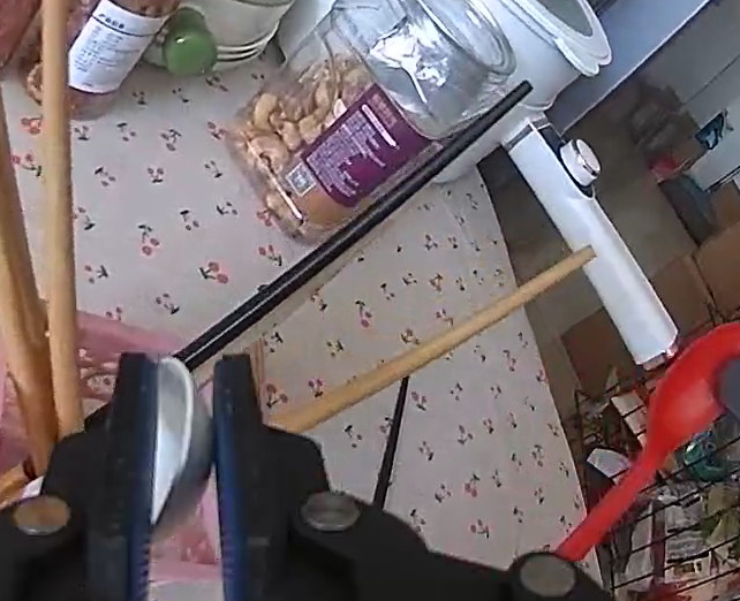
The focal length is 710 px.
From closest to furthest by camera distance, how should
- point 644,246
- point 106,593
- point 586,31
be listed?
1. point 106,593
2. point 586,31
3. point 644,246

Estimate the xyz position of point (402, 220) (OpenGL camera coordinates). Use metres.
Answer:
(0.025, 0.059, -0.528)

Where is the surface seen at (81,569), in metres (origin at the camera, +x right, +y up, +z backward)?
(-0.031, -0.032, -0.072)

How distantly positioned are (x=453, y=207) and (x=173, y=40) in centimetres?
30.8

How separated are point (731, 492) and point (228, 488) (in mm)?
650

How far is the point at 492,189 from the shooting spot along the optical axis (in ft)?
2.442

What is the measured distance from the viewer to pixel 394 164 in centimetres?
38.6

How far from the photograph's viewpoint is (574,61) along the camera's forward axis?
434mm

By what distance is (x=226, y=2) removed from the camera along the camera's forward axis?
37.4cm

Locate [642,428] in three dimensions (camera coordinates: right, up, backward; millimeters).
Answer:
(302, -144, -728)

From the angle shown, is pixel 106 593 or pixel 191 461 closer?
pixel 106 593

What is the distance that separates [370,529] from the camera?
0.271 feet

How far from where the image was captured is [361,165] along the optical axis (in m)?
0.387

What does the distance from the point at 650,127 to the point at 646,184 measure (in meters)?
1.629

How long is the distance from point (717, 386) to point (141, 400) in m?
0.181

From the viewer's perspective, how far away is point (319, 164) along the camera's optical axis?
1.301ft

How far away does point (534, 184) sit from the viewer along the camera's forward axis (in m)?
0.527

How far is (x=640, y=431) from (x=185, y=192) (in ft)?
1.833

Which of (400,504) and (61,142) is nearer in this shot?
(61,142)

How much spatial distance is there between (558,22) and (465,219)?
200 millimetres

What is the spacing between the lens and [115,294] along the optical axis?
0.324 m

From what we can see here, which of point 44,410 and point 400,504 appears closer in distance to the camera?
point 44,410

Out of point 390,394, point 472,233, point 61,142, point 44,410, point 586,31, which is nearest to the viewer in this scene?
point 61,142
